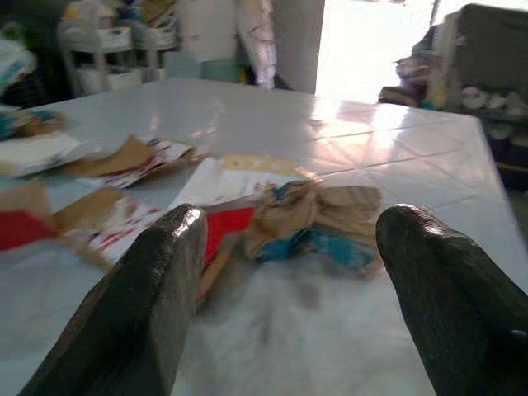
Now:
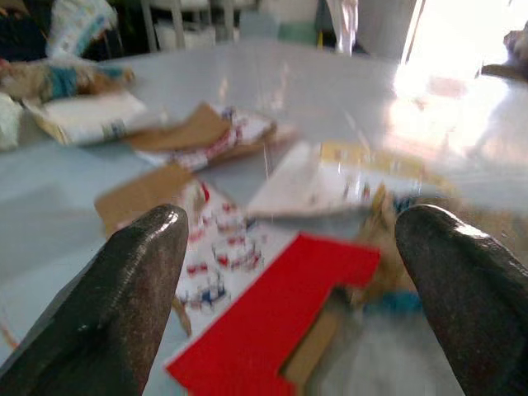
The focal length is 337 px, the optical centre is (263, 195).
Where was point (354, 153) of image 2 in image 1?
[249, 161]
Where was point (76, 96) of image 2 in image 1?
[13, 138]
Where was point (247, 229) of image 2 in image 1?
hidden
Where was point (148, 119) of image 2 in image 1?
[85, 150]
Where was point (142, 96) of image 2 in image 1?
[75, 134]
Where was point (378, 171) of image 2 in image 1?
[265, 171]
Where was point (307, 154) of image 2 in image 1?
[213, 166]
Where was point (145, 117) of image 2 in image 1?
[80, 150]
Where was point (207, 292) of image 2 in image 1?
hidden
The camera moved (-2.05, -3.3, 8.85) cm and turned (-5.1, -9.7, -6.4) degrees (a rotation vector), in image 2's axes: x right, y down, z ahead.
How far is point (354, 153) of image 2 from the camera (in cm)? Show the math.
Match in image 1: (249, 161)
Lens distortion: small
Without the rotation = (249, 161) rotated by (5.1, 9.7, 6.4) degrees = (312, 132)
Parallax in x = 312 - 354 = -42 px
Pixels from centre = 312 - 263 = 49 px
Depth = (focal length * move right - pixels from centre * move ahead) / parallax = (337 * (-2.05) - 49 * 8.85) / (-42) = (-690.85 - 433.65) / (-42) = -1124.5 / (-42) = 26.8 cm
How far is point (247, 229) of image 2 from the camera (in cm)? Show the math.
Match in image 1: hidden, so can't triangulate
Depth by eye ≈ 22.1 cm
